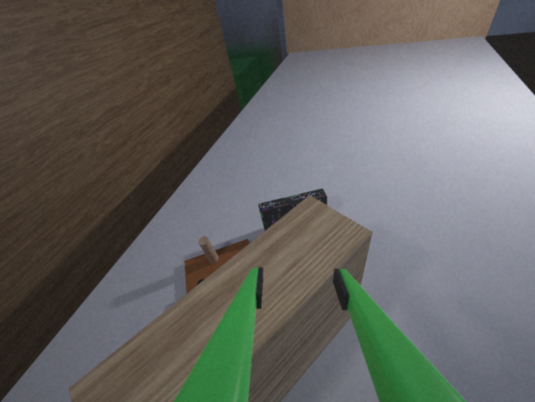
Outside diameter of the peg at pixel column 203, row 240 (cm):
1.4
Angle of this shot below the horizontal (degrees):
44
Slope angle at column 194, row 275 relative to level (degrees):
0
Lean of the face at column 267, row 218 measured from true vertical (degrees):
0
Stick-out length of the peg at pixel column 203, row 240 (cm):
4.7
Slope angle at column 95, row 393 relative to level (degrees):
0
